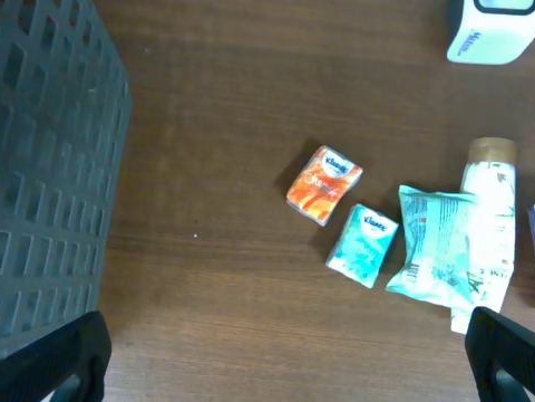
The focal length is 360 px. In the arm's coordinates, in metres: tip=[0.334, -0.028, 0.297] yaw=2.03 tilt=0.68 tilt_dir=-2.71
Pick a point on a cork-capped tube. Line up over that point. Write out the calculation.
Cork-capped tube: pixel (488, 150)
Where the gripper would land: (282, 295)
Gap right in the picture ~ 0.221 m
Gap up in the picture ~ 0.154 m
Picture right, in the arm's axes = (cos(yaw), sin(yaw)) = (cos(2.03), sin(2.03)) = (-0.443, 0.896)
Picture up, in the arm's axes = (-sin(yaw), cos(yaw)) = (-0.896, -0.443)
Move = gap right * picture right + gap up * picture up = 0.221 * (-0.443, 0.896) + 0.154 * (-0.896, -0.443) = (-0.236, 0.130) m
Goal = tip + move = (0.334, -0.028) + (-0.236, 0.130) = (0.098, 0.102) m
Distance to move = sqrt((-0.236)**2 + 0.130**2) = 0.269 m
Lined up before the move (within 0.02 m)? 0.269 >= 0.02, so no
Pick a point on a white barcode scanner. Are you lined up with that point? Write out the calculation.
White barcode scanner: pixel (494, 26)
Where the gripper would land: (282, 295)
Gap right in the picture ~ 0.234 m
Gap up in the picture ~ 0.295 m
Picture right, in the arm's axes = (cos(yaw), sin(yaw)) = (cos(2.03), sin(2.03)) = (-0.443, 0.896)
Picture up, in the arm's axes = (-sin(yaw), cos(yaw)) = (-0.896, -0.443)
Move = gap right * picture right + gap up * picture up = 0.234 * (-0.443, 0.896) + 0.295 * (-0.896, -0.443) = (-0.368, 0.079) m
Goal = tip + move = (0.334, -0.028) + (-0.368, 0.079) = (-0.034, 0.051) m
Distance to move = sqrt((-0.368)**2 + 0.079**2) = 0.376 m
Lined up (within 0.02 m)? 0.376 >= 0.02, so no
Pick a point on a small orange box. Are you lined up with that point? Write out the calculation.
Small orange box: pixel (328, 178)
Where the gripper would land: (282, 295)
Gap right in the picture ~ 0.049 m
Gap up in the picture ~ 0.125 m
Picture right, in the arm's axes = (cos(yaw), sin(yaw)) = (cos(2.03), sin(2.03)) = (-0.443, 0.896)
Picture up, in the arm's axes = (-sin(yaw), cos(yaw)) = (-0.896, -0.443)
Move = gap right * picture right + gap up * picture up = 0.049 * (-0.443, 0.896) + 0.125 * (-0.896, -0.443) = (-0.134, -0.011) m
Goal = tip + move = (0.334, -0.028) + (-0.134, -0.011) = (0.200, -0.039) m
Distance to move = sqrt((-0.134)**2 + (-0.011)**2) = 0.134 m
Lined up (within 0.02 m)? 0.134 >= 0.02, so no
